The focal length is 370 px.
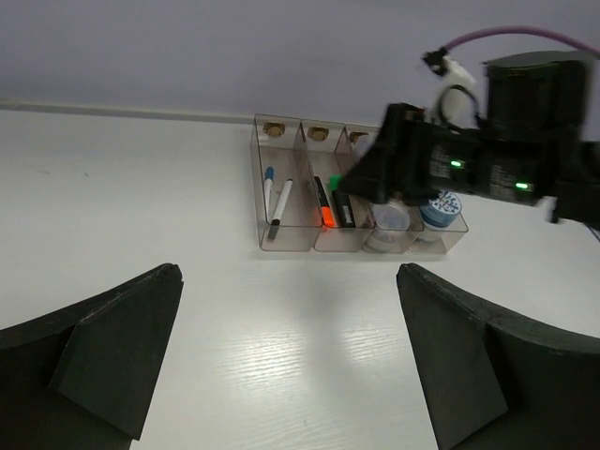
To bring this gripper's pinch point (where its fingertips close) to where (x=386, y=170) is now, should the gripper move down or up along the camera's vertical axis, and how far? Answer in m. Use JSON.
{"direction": "up", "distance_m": 0.076}

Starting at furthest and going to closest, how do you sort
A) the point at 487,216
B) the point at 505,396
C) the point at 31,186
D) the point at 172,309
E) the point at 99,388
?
the point at 487,216 → the point at 31,186 → the point at 172,309 → the point at 99,388 → the point at 505,396

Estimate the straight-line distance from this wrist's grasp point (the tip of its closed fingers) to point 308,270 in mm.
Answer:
367

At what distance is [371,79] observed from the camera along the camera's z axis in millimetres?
710

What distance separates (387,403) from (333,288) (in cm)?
15.7

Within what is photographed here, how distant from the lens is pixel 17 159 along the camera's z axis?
507 millimetres

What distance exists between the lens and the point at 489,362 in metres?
0.077

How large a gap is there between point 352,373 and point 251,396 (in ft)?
0.401

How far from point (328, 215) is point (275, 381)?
0.259 m

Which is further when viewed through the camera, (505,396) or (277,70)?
(277,70)

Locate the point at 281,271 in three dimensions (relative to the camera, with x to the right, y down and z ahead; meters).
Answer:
(-0.029, 0.056, 0.502)

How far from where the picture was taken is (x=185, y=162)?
582mm

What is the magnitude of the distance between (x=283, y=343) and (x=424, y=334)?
13.50 inches

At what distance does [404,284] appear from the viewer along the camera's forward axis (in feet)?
0.482

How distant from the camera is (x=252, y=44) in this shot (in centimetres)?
60.7

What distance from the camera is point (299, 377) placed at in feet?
1.380

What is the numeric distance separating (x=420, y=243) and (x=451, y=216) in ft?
0.205

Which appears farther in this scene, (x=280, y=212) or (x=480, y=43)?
(x=480, y=43)

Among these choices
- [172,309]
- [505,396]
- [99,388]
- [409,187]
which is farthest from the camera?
[409,187]

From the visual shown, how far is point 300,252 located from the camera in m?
0.529

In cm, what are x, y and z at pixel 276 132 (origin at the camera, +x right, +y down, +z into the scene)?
(-4.6, -16.8, 63.2)

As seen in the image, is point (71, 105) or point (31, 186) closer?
point (31, 186)

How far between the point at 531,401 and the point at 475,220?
66.7 cm

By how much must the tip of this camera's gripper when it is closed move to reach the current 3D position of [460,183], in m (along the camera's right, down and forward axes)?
(0.150, -0.059, 0.183)

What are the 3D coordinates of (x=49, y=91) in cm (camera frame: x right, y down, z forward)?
(-41.7, -22.8, 59.6)

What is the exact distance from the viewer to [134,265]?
45.5 cm

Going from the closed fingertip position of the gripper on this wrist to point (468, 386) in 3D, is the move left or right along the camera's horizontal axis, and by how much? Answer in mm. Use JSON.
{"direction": "right", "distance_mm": 46}
